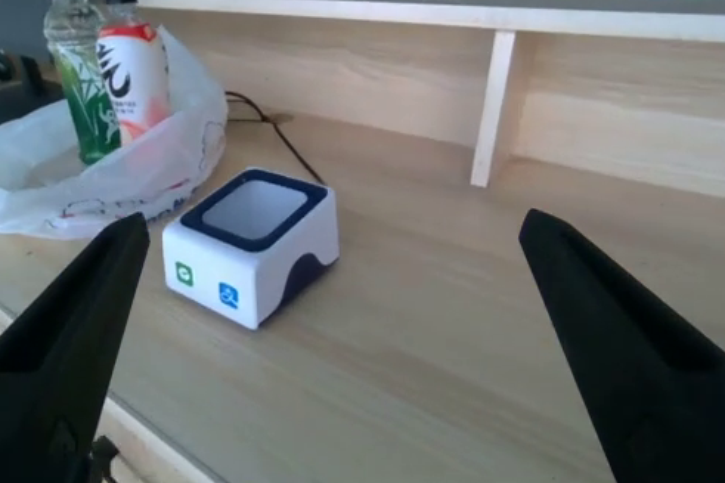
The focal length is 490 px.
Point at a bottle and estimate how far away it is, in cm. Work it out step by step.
Location: (132, 52)
Endpoints: (101, 66), (164, 51)
Size in pixels = sqrt((164 - 101)^2 + (66 - 51)^2) = 65 px
Physical size: about 6.0 cm
Depth = focal length * physical size / size in pixels = 490 * 6.0 / 65 = 45.2 cm
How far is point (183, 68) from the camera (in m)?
0.530
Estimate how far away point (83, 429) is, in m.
0.085
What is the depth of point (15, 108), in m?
0.845
